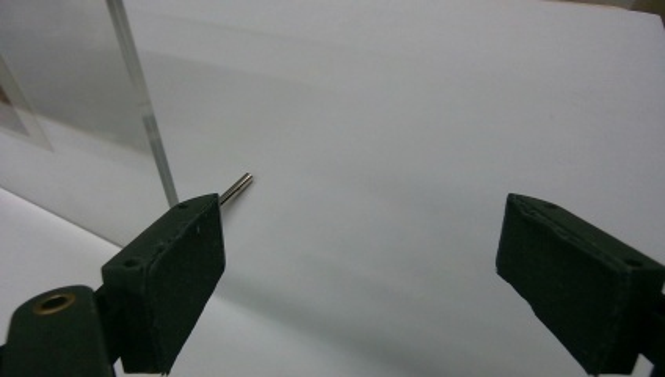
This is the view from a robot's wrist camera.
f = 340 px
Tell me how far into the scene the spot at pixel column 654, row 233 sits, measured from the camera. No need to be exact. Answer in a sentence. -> The estimated depth of the spot at pixel column 654, row 233 from the camera is 17 cm.
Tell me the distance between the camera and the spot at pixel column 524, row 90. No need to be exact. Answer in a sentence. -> The spot at pixel column 524, row 90 sits 25 cm from the camera.
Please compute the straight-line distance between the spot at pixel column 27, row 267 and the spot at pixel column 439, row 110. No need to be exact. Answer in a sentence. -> The vector from the spot at pixel column 27, row 267 to the spot at pixel column 439, row 110 has a length of 26 cm.
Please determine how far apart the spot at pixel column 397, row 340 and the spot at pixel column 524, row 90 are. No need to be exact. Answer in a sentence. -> Taking depth into account, the spot at pixel column 397, row 340 and the spot at pixel column 524, row 90 are 21 cm apart.
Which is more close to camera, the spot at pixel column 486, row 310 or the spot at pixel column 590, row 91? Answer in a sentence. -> Between the spot at pixel column 486, row 310 and the spot at pixel column 590, row 91, the one closer to the camera is the spot at pixel column 486, row 310.
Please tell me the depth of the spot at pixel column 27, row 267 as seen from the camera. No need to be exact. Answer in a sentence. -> Along the camera's viewing axis, the spot at pixel column 27, row 267 is 18 cm out.
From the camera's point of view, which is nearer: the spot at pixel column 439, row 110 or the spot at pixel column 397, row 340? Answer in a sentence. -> Of the two, the spot at pixel column 439, row 110 and the spot at pixel column 397, row 340, the one nearest the camera is the spot at pixel column 397, row 340.
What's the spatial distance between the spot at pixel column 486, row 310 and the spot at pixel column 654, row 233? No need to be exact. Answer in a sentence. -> Going straight from the spot at pixel column 486, row 310 to the spot at pixel column 654, row 233 covers 10 cm.
